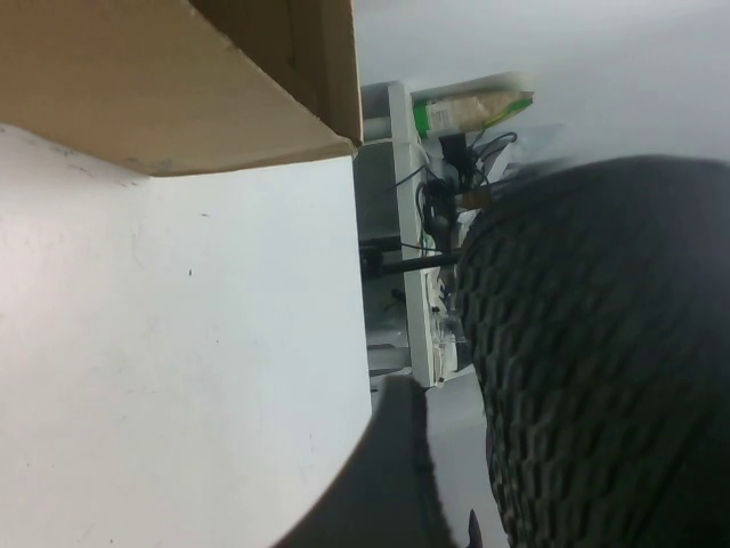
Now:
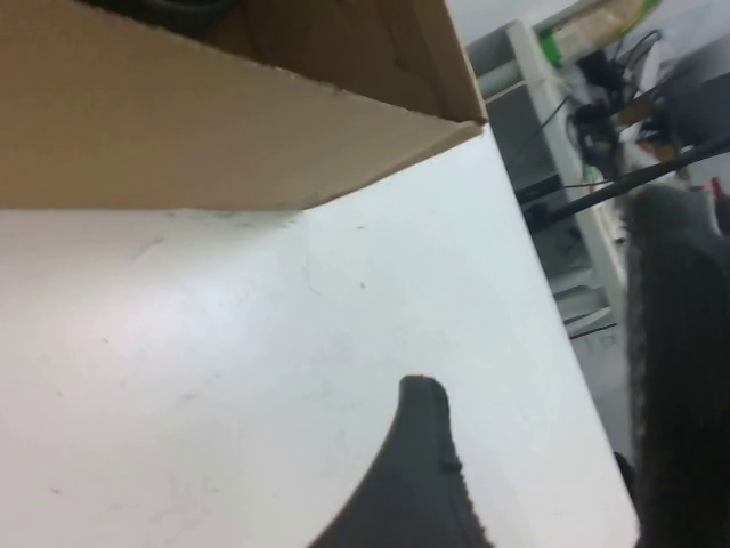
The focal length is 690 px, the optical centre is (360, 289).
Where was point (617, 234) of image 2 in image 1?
[434, 302]
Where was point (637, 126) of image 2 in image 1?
[474, 212]
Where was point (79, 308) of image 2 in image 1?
out of view
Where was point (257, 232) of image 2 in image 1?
[92, 181]
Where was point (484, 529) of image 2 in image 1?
on the gripper
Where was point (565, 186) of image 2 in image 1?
[402, 244]
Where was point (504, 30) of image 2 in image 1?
[386, 86]
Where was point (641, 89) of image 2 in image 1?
[487, 181]
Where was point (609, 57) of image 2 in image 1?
[468, 143]
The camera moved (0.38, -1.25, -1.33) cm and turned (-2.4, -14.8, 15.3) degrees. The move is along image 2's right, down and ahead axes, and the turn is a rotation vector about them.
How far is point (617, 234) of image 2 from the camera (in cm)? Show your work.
Same point in image 1: (434, 302)
Lens distortion: small
Without the rotation = (434, 302) rotated by (2.4, 14.8, -15.3) degrees = (619, 227)
Shift in y = 227 - 234 = -7 px, too small to triangulate
Estimated depth ≈ 133.8 cm
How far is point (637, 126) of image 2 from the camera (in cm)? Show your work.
Same point in image 1: (474, 212)
Lens distortion: small
Without the rotation = (474, 212) rotated by (2.4, 14.8, -15.3) degrees = (637, 121)
Shift in y = 121 - 126 = -5 px, too small to triangulate
Estimated depth ≈ 169.4 cm
